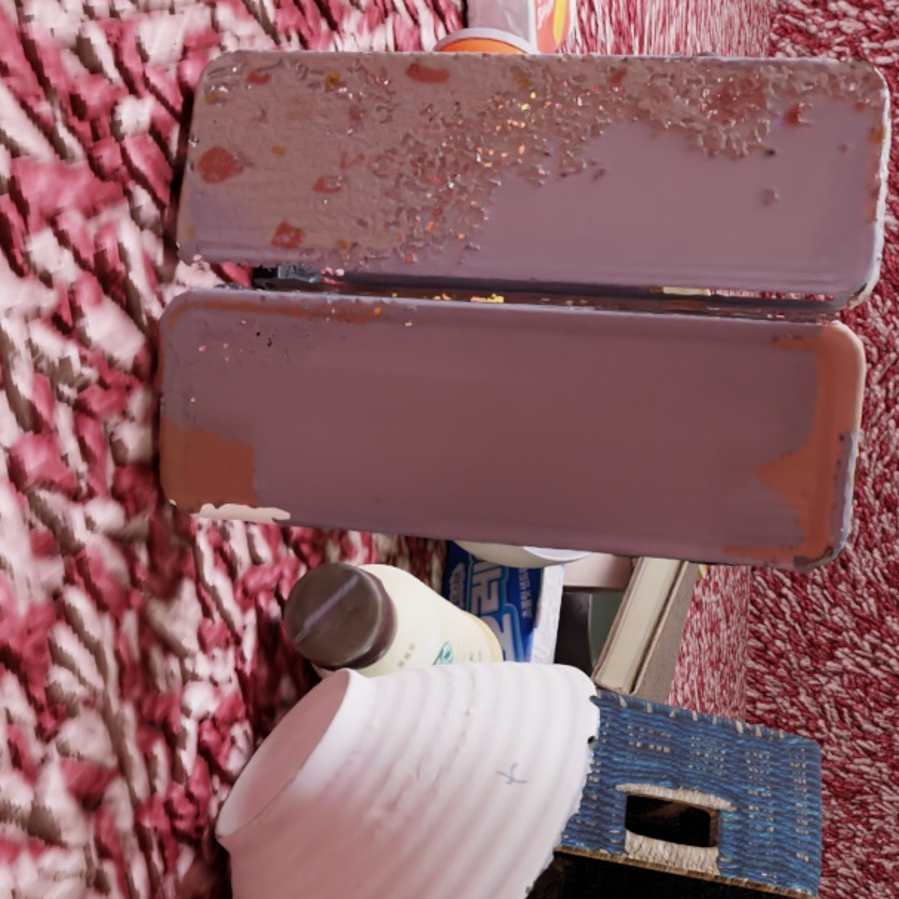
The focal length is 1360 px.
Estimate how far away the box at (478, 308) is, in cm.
41.6
